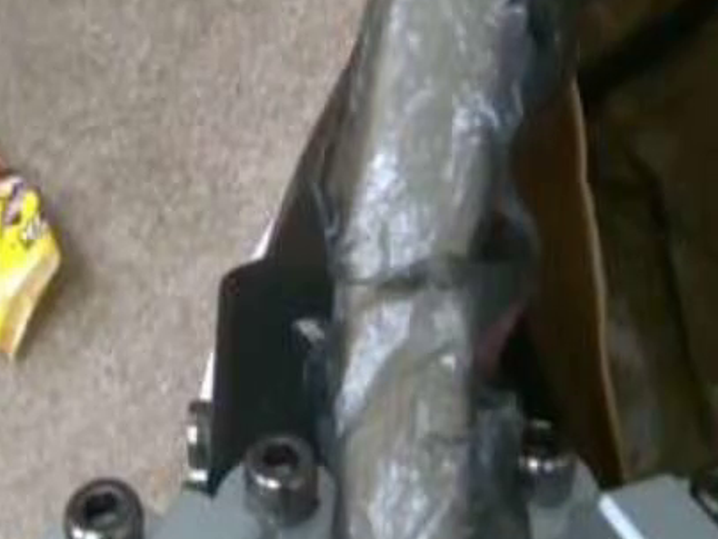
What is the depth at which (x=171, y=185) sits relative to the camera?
21.16 inches

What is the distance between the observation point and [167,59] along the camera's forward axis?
1.918ft

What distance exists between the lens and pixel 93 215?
0.532m

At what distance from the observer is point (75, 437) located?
0.467 m

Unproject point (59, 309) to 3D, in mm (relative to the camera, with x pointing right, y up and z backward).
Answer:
(-177, -18, -504)

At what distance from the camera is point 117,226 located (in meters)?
0.527

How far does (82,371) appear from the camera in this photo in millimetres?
485

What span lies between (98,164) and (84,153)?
0.55 inches

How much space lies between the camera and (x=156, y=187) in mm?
538

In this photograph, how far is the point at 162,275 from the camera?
20.06 inches

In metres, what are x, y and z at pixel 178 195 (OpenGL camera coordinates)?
(-0.112, 0.033, -0.534)

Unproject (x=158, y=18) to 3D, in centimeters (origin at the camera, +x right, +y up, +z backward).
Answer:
(-14.0, 13.0, -60.3)

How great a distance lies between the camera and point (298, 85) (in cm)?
56.5
